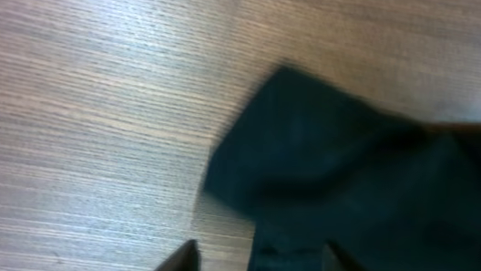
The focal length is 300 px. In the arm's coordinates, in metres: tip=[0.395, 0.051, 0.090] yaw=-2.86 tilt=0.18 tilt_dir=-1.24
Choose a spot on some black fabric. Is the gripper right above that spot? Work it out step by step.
Black fabric: at (383, 194)
Going straight down, the gripper lands at: (263, 160)
Offset right in the image ≈ 0.078 m
Offset up in the image ≈ -0.022 m
Image right, in the arm's axes = (cos(yaw), sin(yaw)) = (cos(-2.86), sin(-2.86)) = (-0.961, -0.278)
Image up, in the arm's axes = (-sin(yaw), cos(yaw)) = (0.278, -0.961)
Move = offset right × image right + offset up × image up = 0.078 × (-0.961, -0.278) + (-0.022) × (0.278, -0.961) = (-0.081, -0.001) m
Goal = tip + move = (0.395, 0.051) + (-0.081, -0.001) = (0.314, 0.050) m
Length of the move = √((-0.081)² + (-0.001)²) = 0.081 m
Lined up (within 0.02 m)? 0.081 ≥ 0.02, so no
